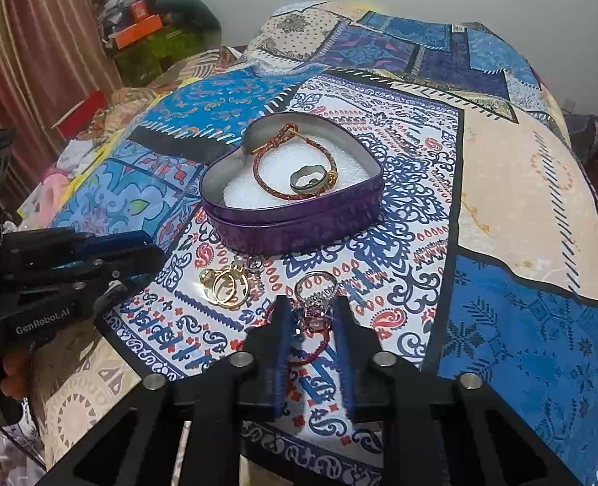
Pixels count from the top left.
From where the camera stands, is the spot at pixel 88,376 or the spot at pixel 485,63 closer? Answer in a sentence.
The spot at pixel 88,376 is closest.
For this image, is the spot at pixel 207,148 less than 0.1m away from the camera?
No.
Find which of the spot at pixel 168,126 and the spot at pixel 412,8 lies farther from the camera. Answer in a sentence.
That would be the spot at pixel 412,8.
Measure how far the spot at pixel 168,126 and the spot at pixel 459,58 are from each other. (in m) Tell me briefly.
approx 0.638m
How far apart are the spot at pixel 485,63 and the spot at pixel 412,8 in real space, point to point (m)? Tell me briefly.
roughly 0.888m
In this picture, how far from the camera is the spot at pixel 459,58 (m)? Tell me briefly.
About 0.479m.
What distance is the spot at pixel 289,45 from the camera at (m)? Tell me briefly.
0.506m, roughly.
